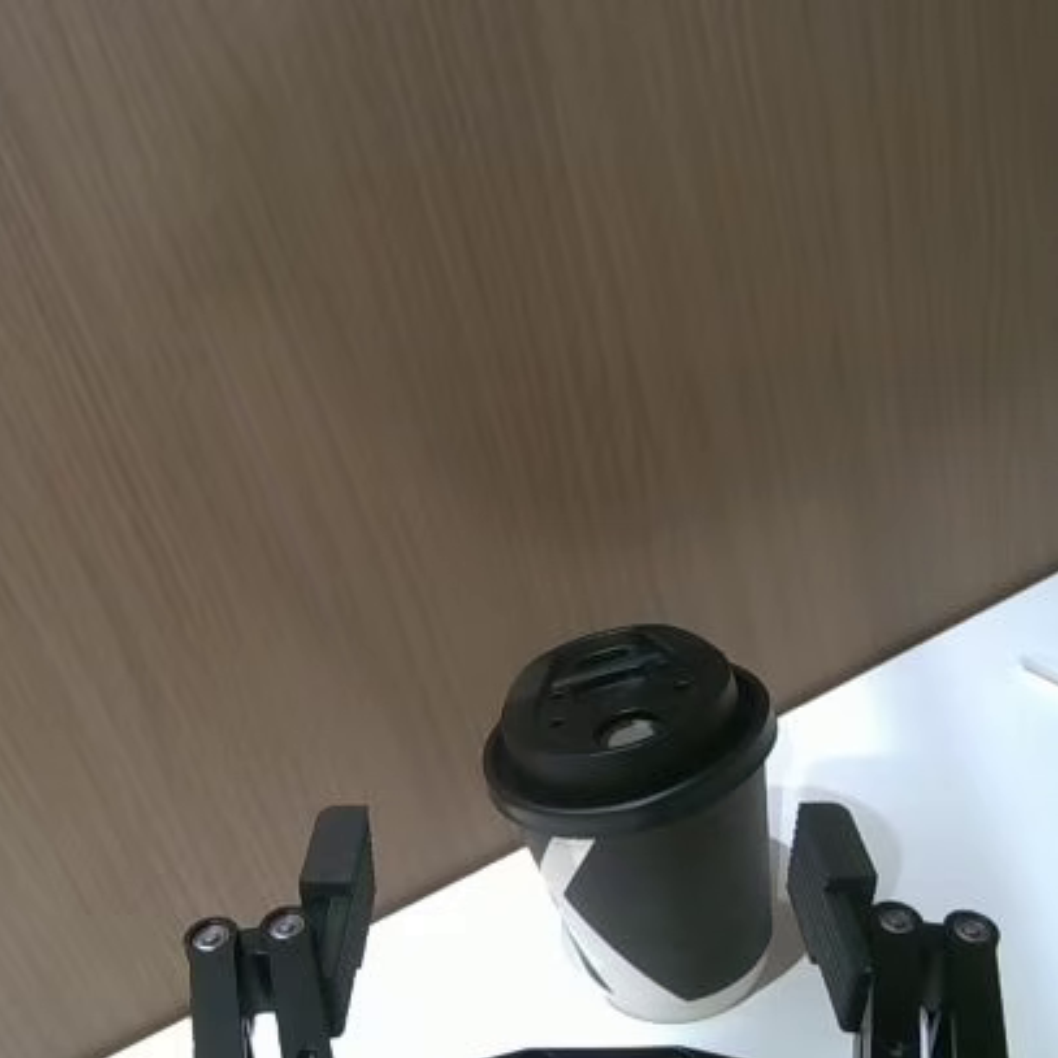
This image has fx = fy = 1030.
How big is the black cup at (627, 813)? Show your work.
True size ≈ 12.3 cm
Endpoints: (625, 1009), (630, 627)
Size in the image = √((630 - 625)² + (1009 - 627)²) = 382 px
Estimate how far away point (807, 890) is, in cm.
17.1
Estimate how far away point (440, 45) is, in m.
0.329
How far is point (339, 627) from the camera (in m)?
0.374
